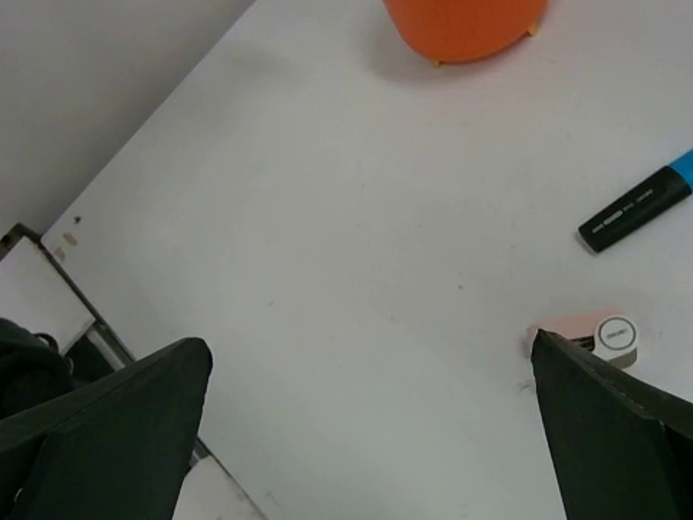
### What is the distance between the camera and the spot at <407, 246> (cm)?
45.1 centimeters or so.

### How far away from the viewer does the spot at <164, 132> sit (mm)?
Roughly 662 millimeters.

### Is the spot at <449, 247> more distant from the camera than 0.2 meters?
Yes

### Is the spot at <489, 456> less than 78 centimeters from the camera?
Yes

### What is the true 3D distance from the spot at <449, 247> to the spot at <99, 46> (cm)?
About 47.9 centimeters, straight-line.

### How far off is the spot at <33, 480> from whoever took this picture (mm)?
It's 80 millimeters away.

